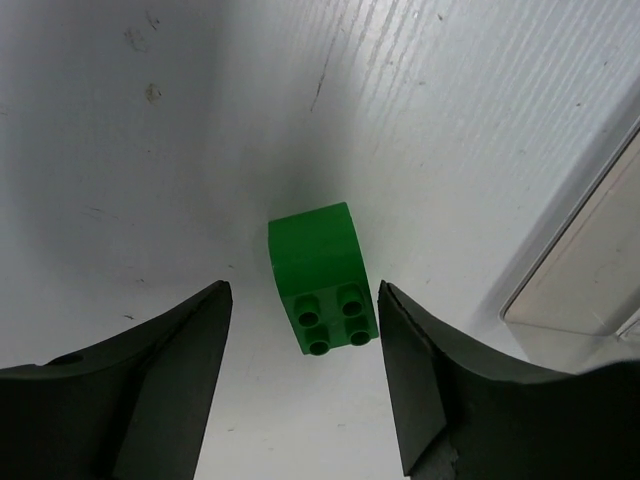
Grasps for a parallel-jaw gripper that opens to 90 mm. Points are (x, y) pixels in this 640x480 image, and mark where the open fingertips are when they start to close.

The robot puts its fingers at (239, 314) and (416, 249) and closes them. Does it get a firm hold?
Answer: Yes

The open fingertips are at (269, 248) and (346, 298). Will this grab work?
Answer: No

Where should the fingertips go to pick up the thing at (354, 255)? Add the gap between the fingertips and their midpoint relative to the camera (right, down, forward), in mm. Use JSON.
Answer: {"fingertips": [[258, 283], [388, 249]], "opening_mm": 54, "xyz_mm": [1, 8, 158]}

